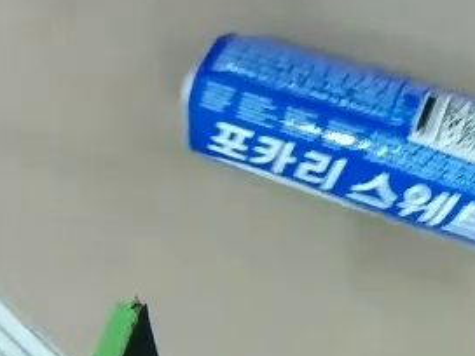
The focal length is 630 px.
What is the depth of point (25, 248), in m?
0.333
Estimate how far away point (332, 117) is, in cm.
21.6
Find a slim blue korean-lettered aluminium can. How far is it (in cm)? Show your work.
Position in the image: (430, 157)
Edges: (340, 202), (381, 70)
Span in pixels = √((381 − 340)² + (202 − 70)²) = 138 px
Real span ≈ 4.9 cm
Depth = focal length × real span ÷ span in pixels = 630 × 4.9 ÷ 138 = 22.4 cm
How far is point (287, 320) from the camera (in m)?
0.290
